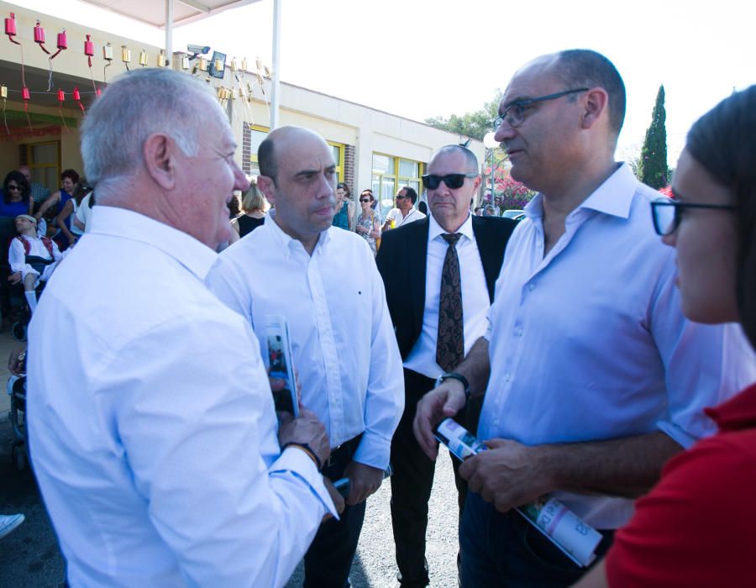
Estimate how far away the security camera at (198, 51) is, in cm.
836.7
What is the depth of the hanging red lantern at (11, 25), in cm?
673.0
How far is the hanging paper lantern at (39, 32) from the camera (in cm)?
689.1
